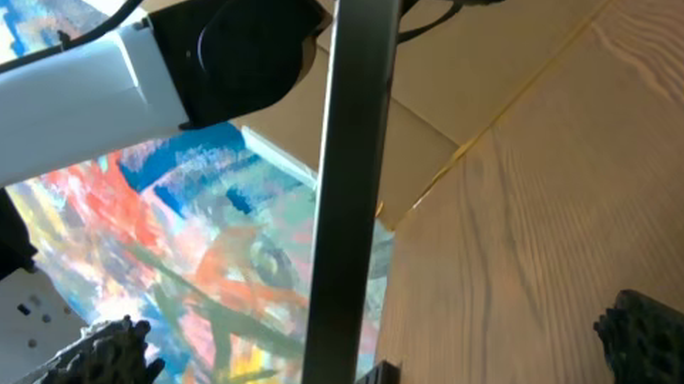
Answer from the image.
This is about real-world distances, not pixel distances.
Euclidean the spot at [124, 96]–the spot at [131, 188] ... 851 mm
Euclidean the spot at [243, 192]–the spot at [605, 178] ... 691 mm
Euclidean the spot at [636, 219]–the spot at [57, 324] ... 424 mm
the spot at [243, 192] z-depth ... 940 mm
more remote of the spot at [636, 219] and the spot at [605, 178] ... the spot at [605, 178]
